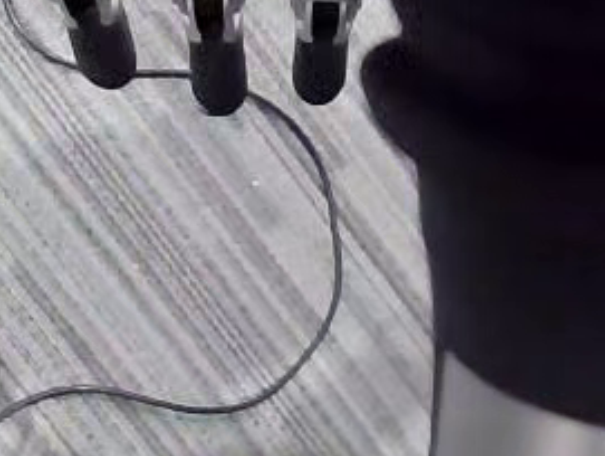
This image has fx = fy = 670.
Roughly how much farther back than pixel (123, 124) is pixel (338, 135)? I need it in inches.

approx. 4.0 in

Pixel (416, 407) is how far from the camera? I need it in inches.

approx. 28.8 in

What distance separates pixel (338, 135) from pixel (311, 193)? I need it in inches.

approx. 3.1 in

How much distance separates the camera from pixel (264, 166)? I need it in inches.

approx. 28.0 in

I want to know how far pixel (199, 334) is from the camera. I need it in inches.

approx. 25.7 in

Looking at this photo, what's the depth of pixel (311, 193)? I need it in inches.

approx. 28.6 in

